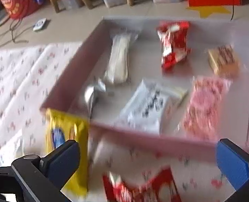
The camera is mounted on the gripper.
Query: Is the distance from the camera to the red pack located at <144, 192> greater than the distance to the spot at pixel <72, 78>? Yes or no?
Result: No
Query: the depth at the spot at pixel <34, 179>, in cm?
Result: It's about 7.9 cm away.
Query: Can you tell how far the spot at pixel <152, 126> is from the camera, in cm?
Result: Around 28.8 cm.
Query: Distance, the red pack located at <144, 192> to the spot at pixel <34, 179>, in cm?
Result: Straight line: 16.7 cm.
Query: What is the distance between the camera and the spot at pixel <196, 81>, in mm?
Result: Its depth is about 302 mm.
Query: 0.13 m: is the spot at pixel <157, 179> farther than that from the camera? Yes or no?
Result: Yes
